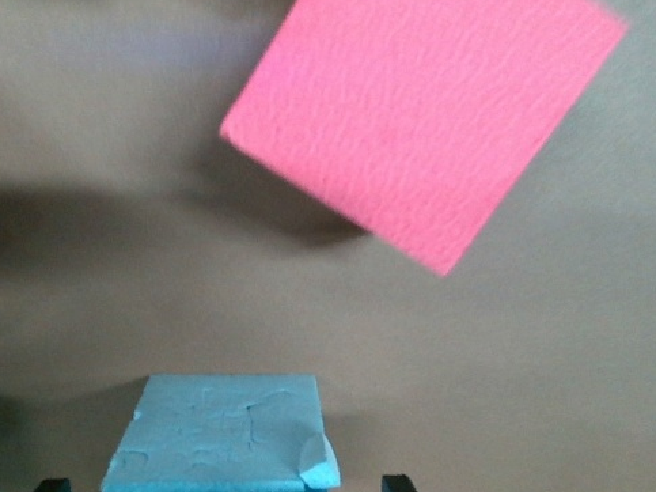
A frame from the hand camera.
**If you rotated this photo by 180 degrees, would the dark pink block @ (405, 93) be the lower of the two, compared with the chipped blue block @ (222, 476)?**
Yes

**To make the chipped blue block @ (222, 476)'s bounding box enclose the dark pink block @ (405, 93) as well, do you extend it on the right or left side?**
Right

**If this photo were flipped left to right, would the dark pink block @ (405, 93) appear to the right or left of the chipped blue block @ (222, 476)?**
Left

